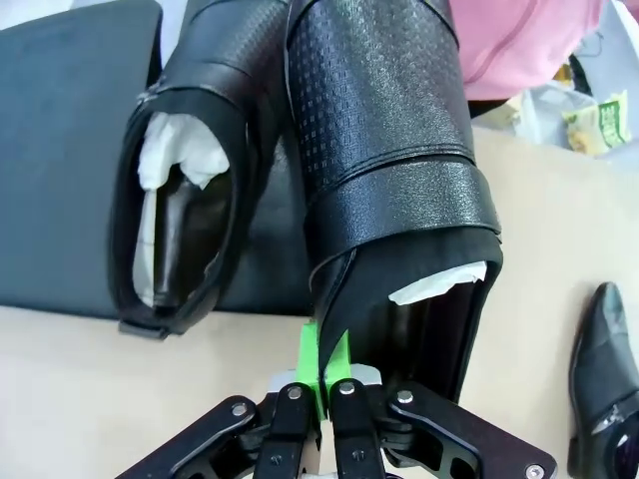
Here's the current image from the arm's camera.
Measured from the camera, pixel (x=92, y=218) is 0.232 metres away.
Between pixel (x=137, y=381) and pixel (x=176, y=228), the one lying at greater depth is pixel (x=137, y=381).
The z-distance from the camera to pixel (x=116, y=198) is 0.176 metres.
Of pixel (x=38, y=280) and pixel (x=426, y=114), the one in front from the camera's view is pixel (x=426, y=114).
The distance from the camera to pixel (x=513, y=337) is 0.347 metres.
